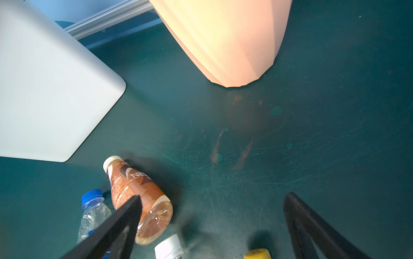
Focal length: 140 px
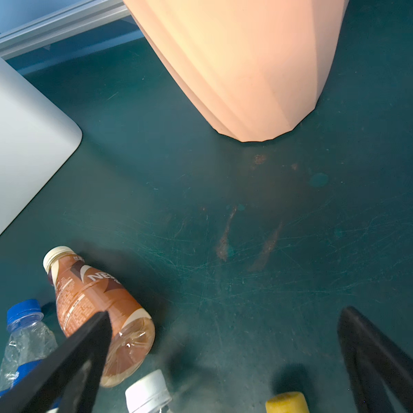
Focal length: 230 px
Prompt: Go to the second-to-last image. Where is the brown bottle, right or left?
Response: left

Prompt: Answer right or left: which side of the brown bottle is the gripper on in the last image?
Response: right

